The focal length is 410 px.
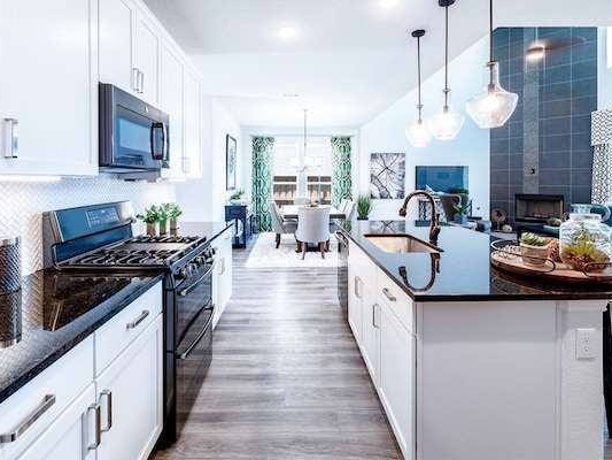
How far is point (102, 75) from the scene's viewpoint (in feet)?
6.00

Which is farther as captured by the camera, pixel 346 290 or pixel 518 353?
pixel 346 290

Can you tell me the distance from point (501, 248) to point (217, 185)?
5153mm

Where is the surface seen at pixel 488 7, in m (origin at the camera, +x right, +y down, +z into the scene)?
(1.30, -1.58, 2.95)

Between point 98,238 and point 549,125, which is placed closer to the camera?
point 98,238

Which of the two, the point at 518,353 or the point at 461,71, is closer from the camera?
the point at 518,353

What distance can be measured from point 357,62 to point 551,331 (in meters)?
3.55

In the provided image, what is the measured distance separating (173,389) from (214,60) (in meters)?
3.42

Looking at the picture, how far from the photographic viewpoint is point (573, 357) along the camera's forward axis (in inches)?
61.7

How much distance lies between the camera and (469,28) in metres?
3.37

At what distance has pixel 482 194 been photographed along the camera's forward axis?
1072 cm

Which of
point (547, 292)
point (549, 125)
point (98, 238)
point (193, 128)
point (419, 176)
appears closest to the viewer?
point (547, 292)

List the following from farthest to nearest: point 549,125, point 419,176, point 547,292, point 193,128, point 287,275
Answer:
point 419,176 > point 549,125 > point 287,275 > point 193,128 > point 547,292

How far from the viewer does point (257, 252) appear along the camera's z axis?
7393 millimetres

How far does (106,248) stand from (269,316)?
1.91 meters

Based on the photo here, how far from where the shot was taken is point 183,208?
6197mm

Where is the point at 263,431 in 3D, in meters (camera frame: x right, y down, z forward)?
(-0.22, 1.03, 2.08)

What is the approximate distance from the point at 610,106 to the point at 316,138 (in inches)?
233

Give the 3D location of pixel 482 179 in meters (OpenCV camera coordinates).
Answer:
(4.55, -1.29, 10.66)

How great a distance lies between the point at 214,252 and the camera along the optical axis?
280 cm

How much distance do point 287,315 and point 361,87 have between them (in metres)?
3.36

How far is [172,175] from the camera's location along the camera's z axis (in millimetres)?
2975

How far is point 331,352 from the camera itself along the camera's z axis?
3065 mm
